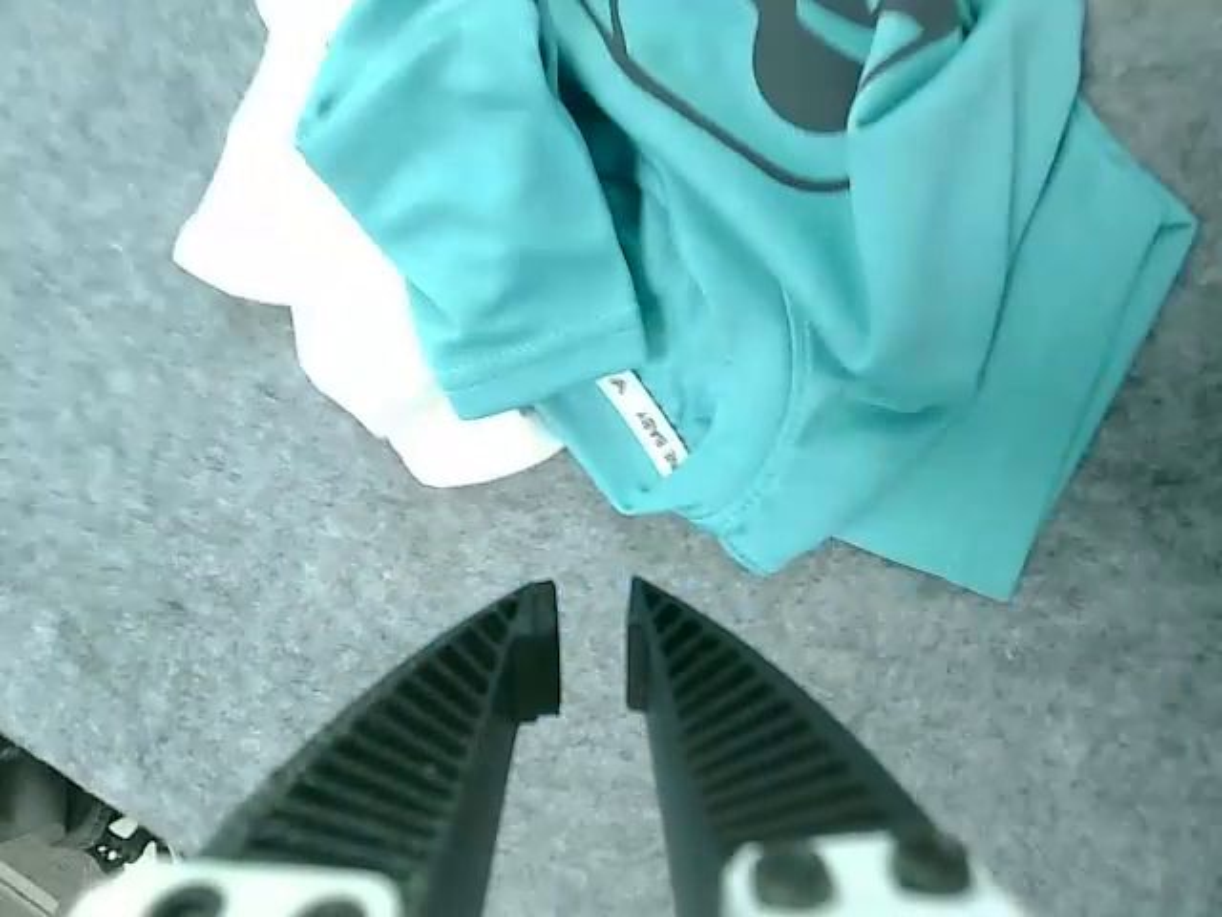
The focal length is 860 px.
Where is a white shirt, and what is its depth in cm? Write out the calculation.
Location: (285, 249)
Endpoints: (245, 95), (432, 486)
Span in pixels = √((432 − 245)² + (486 − 95)²) = 433 px
True span ≈ 13.9 cm
Distance from the camera = focal length × true span ÷ span in pixels = 860 × 13.9 ÷ 433 = 27.6 cm
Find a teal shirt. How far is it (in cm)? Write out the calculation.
Location: (823, 287)
Endpoints: (409, 298), (1163, 298)
Span in pixels = 1163 − 409 = 754 px
True span ≈ 19.6 cm
Distance from the camera = focal length × true span ÷ span in pixels = 860 × 19.6 ÷ 754 = 22.4 cm
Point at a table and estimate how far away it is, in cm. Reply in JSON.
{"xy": [191, 537], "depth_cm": 29.3}
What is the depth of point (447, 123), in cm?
20.4
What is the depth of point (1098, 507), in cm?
23.0
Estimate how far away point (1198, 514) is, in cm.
22.5
